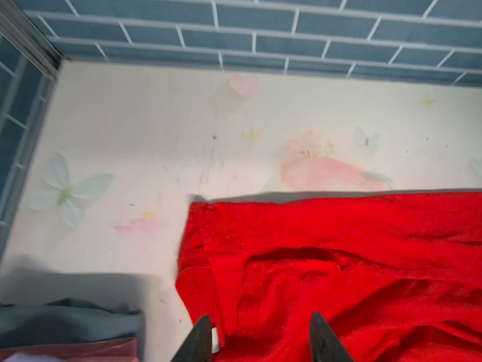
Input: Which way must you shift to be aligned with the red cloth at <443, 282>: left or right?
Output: right
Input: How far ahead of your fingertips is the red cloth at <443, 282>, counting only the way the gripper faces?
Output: 165 millimeters
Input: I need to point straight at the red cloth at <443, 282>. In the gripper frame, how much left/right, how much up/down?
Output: right: 264 millimeters, then down: 180 millimeters
